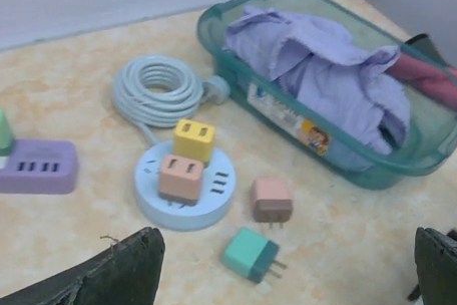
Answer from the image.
After swapping the positions of the loose pink plug at (271,199) and the round blue socket in an editor, which side of the round blue socket is the loose pink plug at (271,199) on, left or right?
left

If I pad the canvas so the round blue socket ends up centred, which side needs no padding, left or right?
right

Starting your eye at the loose pink plug at (271,199) in the image and moving it to the yellow plug at (194,138), does your gaze move right or left?
left

